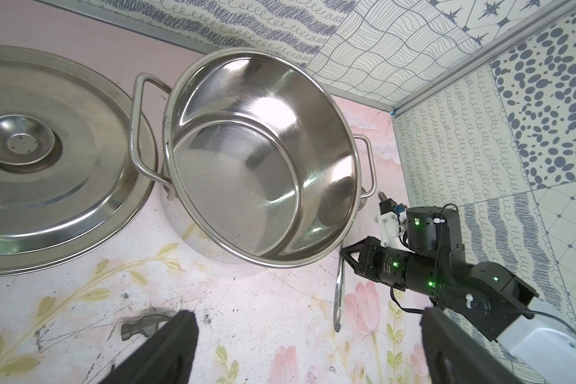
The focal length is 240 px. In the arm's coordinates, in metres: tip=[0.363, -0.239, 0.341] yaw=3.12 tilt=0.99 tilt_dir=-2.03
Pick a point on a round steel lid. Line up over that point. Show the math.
Round steel lid: at (58, 189)
Where the gripper would land: (186, 302)
Error right in the picture ≈ -0.164 m
Error up in the picture ≈ 0.120 m
Picture right, in the arm's axes = (cos(yaw), sin(yaw)) = (cos(3.12), sin(3.12)) = (-1.000, 0.022)
Picture up, in the arm's axes = (-sin(yaw), cos(yaw)) = (-0.022, -1.000)
Move = error right × picture right + error up × picture up = -0.164 × (-1.000, 0.022) + 0.120 × (-0.022, -1.000) = (0.161, -0.124) m
Target = tip + move = (0.363, -0.239) + (0.161, -0.124) = (0.524, -0.363) m
Distance to move = √(0.161² + (-0.124)²) = 0.203 m
Lined up before moving (within 0.02 m)? 0.203 ≥ 0.02, so no
